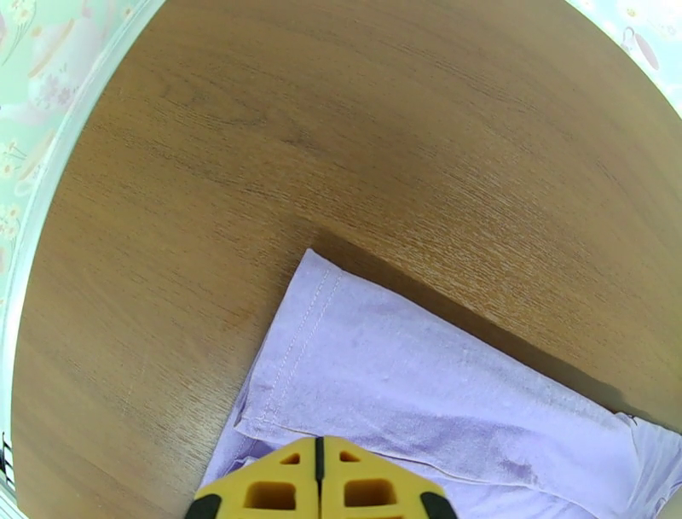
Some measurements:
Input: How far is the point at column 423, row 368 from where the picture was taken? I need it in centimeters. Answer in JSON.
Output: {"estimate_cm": 18.4}
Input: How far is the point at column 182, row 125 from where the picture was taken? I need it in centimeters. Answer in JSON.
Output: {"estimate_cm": 19.1}
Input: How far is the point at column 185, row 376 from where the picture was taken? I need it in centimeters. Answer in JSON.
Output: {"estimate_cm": 19.2}
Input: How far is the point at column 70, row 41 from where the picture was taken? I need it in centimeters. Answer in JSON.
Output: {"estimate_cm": 18.2}
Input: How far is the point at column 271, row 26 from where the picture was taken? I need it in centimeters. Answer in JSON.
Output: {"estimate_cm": 19.1}
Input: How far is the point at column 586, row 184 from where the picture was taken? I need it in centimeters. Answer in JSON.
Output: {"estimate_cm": 19.6}
